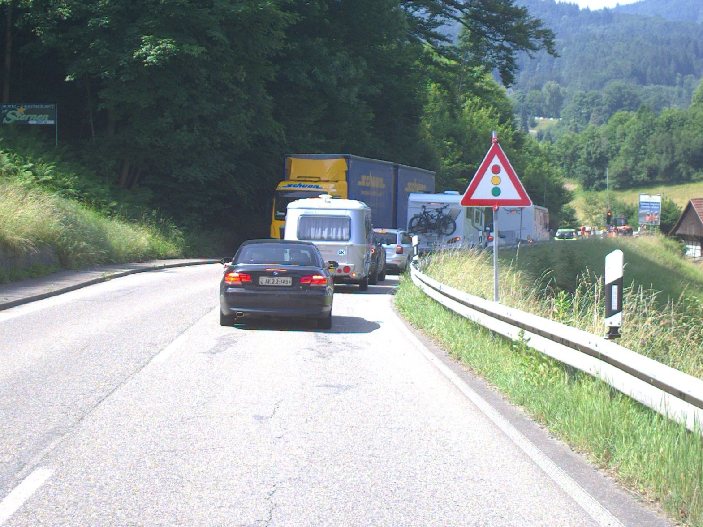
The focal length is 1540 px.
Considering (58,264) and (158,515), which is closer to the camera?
(158,515)

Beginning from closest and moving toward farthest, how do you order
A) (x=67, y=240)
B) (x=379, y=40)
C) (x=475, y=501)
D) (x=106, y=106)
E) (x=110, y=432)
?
(x=475, y=501)
(x=110, y=432)
(x=67, y=240)
(x=106, y=106)
(x=379, y=40)

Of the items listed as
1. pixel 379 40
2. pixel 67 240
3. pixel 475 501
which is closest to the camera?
pixel 475 501

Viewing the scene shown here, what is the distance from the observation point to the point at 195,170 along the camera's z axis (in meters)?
56.2

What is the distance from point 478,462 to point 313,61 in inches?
2085

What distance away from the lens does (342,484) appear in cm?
927

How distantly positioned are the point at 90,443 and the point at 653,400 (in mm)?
3918

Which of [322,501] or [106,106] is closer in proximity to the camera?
[322,501]

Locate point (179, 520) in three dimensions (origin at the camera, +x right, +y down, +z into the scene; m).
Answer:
(-0.90, 1.34, 8.06)

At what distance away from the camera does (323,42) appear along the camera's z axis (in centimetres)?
6205

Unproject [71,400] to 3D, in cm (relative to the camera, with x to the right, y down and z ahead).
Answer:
(-246, 120, 1348)

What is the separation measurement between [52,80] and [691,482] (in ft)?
186

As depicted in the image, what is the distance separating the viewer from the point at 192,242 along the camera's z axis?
5399cm

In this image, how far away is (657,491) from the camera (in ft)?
28.6

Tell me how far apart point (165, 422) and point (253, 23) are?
155 ft

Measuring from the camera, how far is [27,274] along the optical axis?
3511cm

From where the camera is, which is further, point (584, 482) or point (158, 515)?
point (584, 482)

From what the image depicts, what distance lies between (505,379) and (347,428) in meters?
3.70

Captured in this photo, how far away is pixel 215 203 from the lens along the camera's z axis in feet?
187

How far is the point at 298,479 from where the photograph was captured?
31.0ft

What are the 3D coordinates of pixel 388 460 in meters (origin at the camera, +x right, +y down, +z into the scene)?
(0.24, 1.29, 10.11)

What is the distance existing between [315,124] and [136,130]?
11665mm

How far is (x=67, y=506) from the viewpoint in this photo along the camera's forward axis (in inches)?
328
